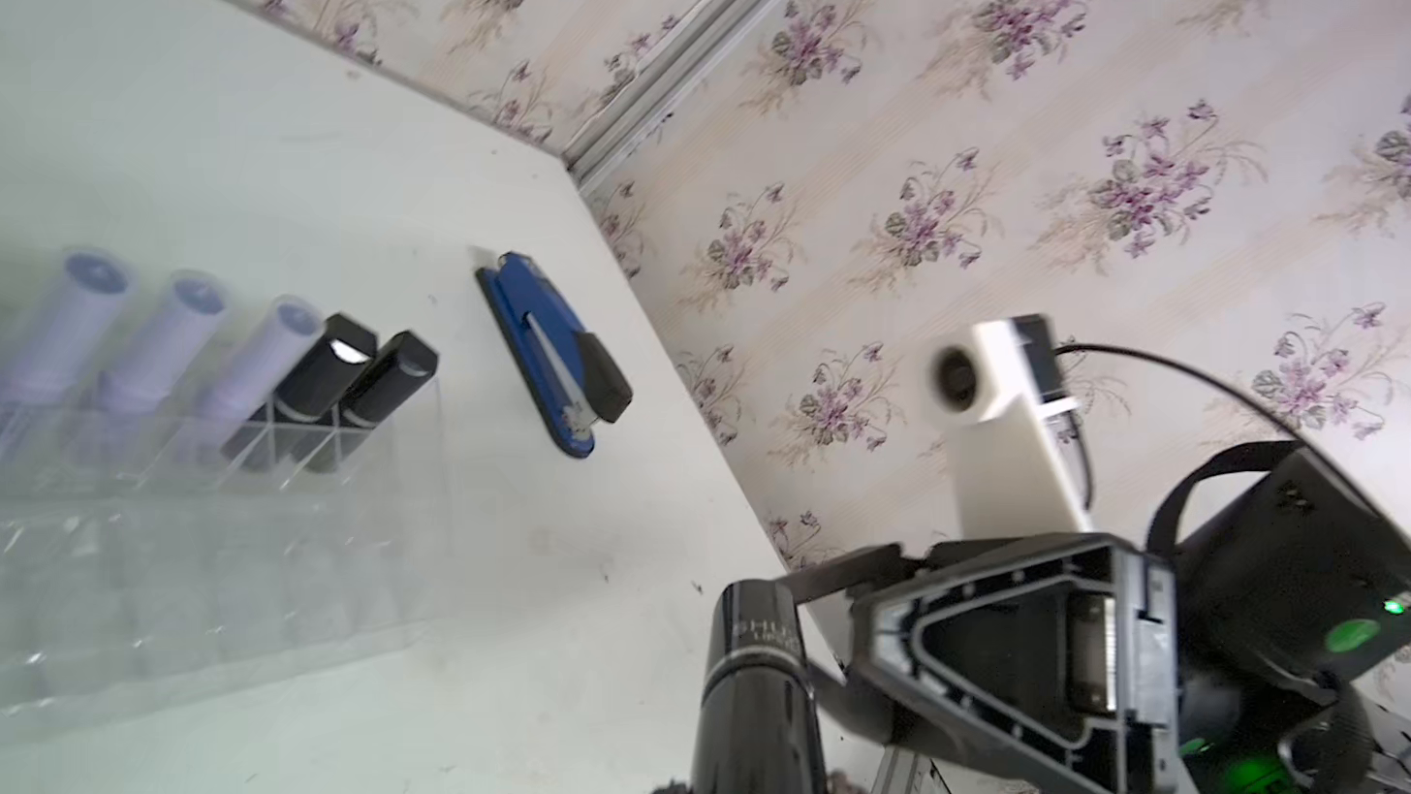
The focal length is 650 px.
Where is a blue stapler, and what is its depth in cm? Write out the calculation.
Location: (578, 389)
Edges: (496, 265), (595, 419)
Apparent size = sqrt((595 - 496)^2 + (419 - 265)^2) = 183 px
Physical size ≈ 13.9 cm
Distance from the camera = focal length * physical size / apparent size = 650 * 13.9 / 183 = 49.4 cm
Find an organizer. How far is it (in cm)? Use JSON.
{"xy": [139, 570], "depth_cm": 23.8}
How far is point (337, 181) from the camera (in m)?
0.43
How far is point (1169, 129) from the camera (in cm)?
63.6
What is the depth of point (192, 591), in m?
0.25
